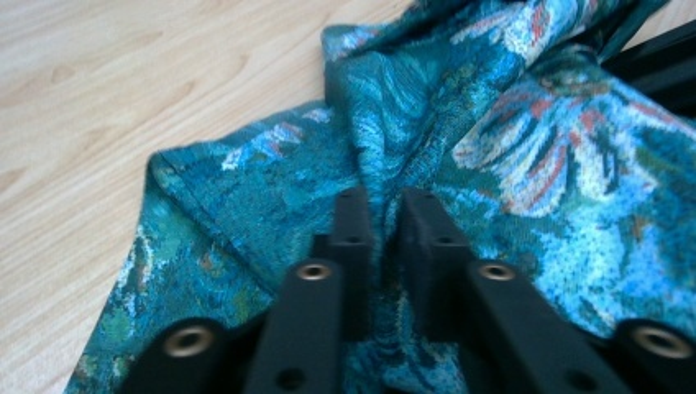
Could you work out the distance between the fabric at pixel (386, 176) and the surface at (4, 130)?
The distance of the fabric at pixel (386, 176) from the surface at (4, 130) is about 0.182m.
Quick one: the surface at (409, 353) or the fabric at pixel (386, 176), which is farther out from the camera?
Between the fabric at pixel (386, 176) and the surface at (409, 353), the more distant from the lens is the fabric at pixel (386, 176).
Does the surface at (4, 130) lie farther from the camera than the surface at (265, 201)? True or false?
true
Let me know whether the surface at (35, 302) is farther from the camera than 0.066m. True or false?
true
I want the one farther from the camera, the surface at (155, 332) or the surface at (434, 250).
From the camera's viewpoint, the farther of the surface at (155, 332) and the surface at (434, 250) is the surface at (155, 332).
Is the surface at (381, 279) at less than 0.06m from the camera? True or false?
false
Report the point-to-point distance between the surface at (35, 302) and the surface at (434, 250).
distance from the surface at (35, 302) to the surface at (434, 250) is roughly 0.134m
